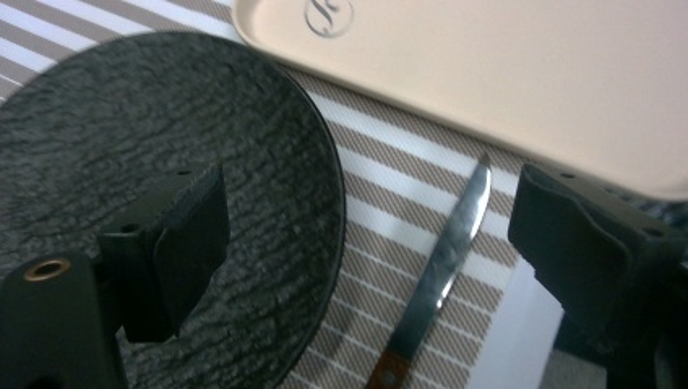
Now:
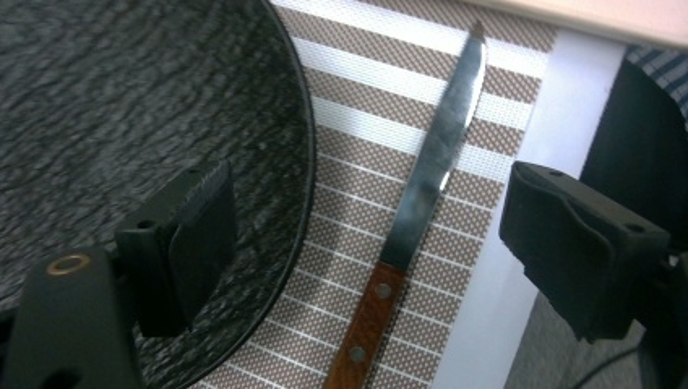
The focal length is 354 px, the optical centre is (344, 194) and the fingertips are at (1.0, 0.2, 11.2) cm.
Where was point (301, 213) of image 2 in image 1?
[323, 294]
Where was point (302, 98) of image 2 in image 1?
[339, 194]
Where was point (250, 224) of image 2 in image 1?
[274, 297]
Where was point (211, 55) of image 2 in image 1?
[266, 149]
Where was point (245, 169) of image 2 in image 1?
[278, 247]
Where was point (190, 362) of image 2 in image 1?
out of view
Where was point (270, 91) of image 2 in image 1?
[311, 185]
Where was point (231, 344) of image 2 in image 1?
out of view
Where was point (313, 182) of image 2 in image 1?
[339, 267]
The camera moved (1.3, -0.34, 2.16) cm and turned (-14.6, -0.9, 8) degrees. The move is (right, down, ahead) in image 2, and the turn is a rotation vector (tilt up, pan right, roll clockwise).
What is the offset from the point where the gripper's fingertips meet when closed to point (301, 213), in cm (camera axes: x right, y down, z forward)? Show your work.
In image 1: (323, 294)
Lens distortion: small
Corrected for the turn = (323, 294) rotated by (14.6, 0.9, -8) degrees = (337, 203)
Shift in x = 337 - 301 = 36 px
Pixels from centre = 337 - 344 = -7 px
Depth = (focal length * move right - pixels from centre * move ahead) / shift = (354 * 1.3 - (-7) * 2.16) / 36 = (460.2 - (-15.12)) / 36 = 475.32 / 36 = 13.2 cm
Right of the camera = (x - centre x) * depth / focal length = (301 - 344) * 13.2 / 354 = -1.6 cm
Down from the camera = (y - centre y) * depth / focal length = (213 - 194) * 13.2 / 354 = 0.7 cm
From the fingertips = (right, down, depth) - fingertips = (-1.6, 0.7, 13.2) - (1.0, 0.2, 11.2) = (-2.6, 0.5, 2.0) cm
Between the fingers? no
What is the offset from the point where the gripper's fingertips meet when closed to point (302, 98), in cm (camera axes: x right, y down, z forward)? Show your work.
In image 1: (339, 194)
Lens distortion: small
Corrected for the turn = (339, 194) rotated by (14.6, 0.9, -8) degrees = (338, 102)
Shift in x = 338 - 302 = 36 px
Pixels from centre = 338 - 344 = -6 px
Depth = (focal length * move right - pixels from centre * move ahead) / shift = (354 * 1.3 - (-6) * 2.16) / 36 = (460.2 - (-12.96)) / 36 = 473.16 / 36 = 13.1 cm
Right of the camera = (x - centre x) * depth / focal length = (302 - 344) * 13.1 / 354 = -1.6 cm
Down from the camera = (y - centre y) * depth / focal length = (98 - 194) * 13.1 / 354 = -3.6 cm
From the fingertips = (right, down, depth) - fingertips = (-1.6, -3.6, 13.1) - (1.0, 0.2, 11.2) = (-2.6, -3.8, 1.9) cm
Between the fingers? no
